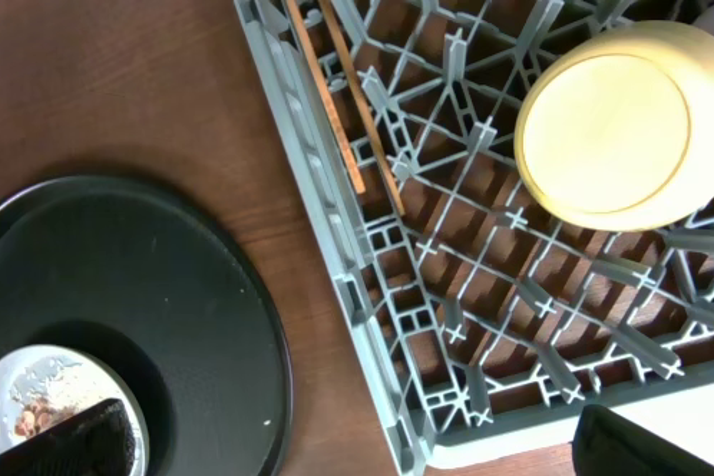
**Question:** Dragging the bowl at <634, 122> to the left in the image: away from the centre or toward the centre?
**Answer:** Toward the centre.

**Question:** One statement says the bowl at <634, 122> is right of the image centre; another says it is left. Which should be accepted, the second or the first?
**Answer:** The first.

